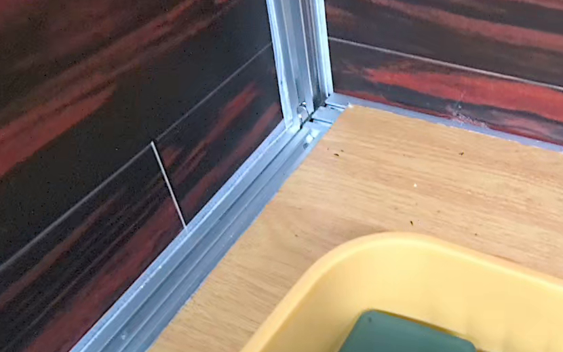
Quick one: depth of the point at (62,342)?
346mm
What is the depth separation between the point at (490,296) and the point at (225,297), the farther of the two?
114mm
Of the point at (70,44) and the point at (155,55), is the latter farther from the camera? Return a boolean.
true
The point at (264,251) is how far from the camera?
357mm
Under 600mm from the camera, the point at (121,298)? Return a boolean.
true
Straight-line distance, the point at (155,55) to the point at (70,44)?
63mm
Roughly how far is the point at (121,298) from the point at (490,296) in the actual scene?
275mm
